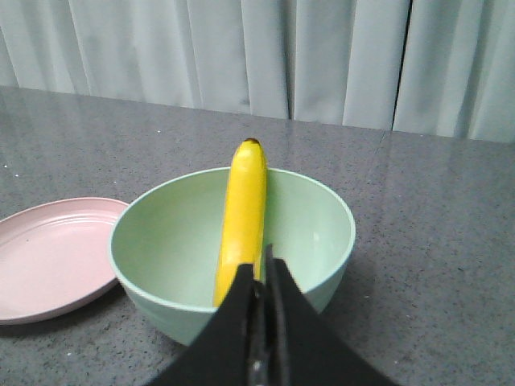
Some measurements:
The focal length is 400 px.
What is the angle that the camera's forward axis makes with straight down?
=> approximately 59°
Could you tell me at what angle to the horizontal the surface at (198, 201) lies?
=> approximately 75°
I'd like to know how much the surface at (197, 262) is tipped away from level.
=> approximately 32°
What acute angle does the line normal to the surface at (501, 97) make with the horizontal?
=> approximately 3°
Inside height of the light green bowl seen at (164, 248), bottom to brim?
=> approximately 0.088 metres
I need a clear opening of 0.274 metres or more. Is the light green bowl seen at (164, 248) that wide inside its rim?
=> no
